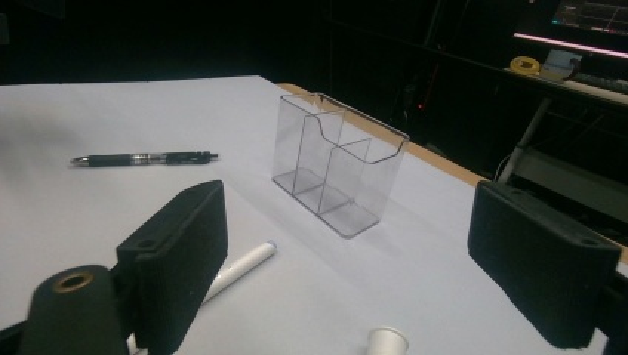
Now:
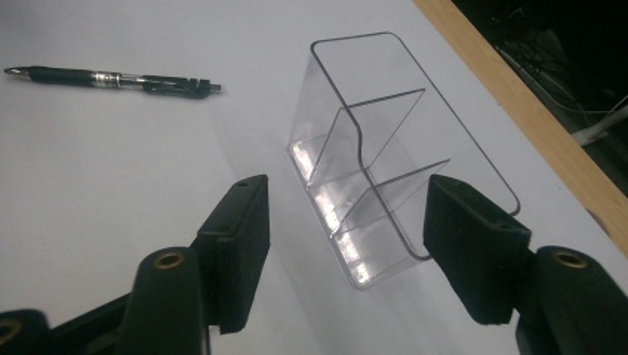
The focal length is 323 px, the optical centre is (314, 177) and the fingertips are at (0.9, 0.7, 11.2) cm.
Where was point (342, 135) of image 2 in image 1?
[310, 131]
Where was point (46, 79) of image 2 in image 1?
[99, 162]
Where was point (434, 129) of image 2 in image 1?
[358, 127]
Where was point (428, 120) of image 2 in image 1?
[354, 124]
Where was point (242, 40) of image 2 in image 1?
[222, 135]
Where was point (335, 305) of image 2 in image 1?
[335, 248]
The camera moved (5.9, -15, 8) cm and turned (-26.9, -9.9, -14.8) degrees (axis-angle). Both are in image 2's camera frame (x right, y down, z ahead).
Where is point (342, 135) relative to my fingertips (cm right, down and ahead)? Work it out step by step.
In image 1: (310, 131)
Lens distortion: small
Without the rotation = (310, 131) rotated by (26.9, 9.9, 14.8) degrees = (409, -41)
Disparity in y = -41 − 135 = -176 px
Pixels from centre = -41 − 177 = -218 px
Depth = (focal length × move down − pixels from centre × move ahead) ÷ disparity = (323 × (-15) − (-218) × 8) ÷ (-176) = (-4845 − (-1744)) ÷ (-176) = -3101 ÷ (-176) = 17.6 cm
Right of the camera = (x − centre x) × depth ÷ focal length = (342 − 314) × 17.6 ÷ 323 = 1.5 cm
Down from the camera = (y − centre y) × depth ÷ focal length = (135 − 177) × 17.6 ÷ 323 = -2.3 cm
Offset = (right, down, depth) − fingertips = (1.5, -2.3, 17.6) − (0.9, 0.7, 11.2) = (0.6, -3.0, 6.4) cm
Between the fingers? no
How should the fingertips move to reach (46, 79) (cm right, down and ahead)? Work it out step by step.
In image 1: (99, 162)
Lens distortion: small
Without the rotation = (99, 162) rotated by (26.9, 9.9, 14.8) degrees = (174, -51)
Disparity in y = -51 − 79 = -130 px
Pixels from centre = -51 − 177 = -228 px
Depth = (focal length × move down − pixels from centre × move ahead) ÷ disparity = (323 × (-15) − (-228) × 8) ÷ (-130) = (-4845 − (-1824)) ÷ (-130) = -3021 ÷ (-130) = 23.2 cm
Right of the camera ≈ -19.4 cm
Down from the camera ≈ -7.2 cm
Offset = (right, down, depth) − fingertips = (-19.4, -7.2, 23.2) − (0.9, 0.7, 11.2) = (-20.3, -7.9, 12.0) cm
Between the fingers? no
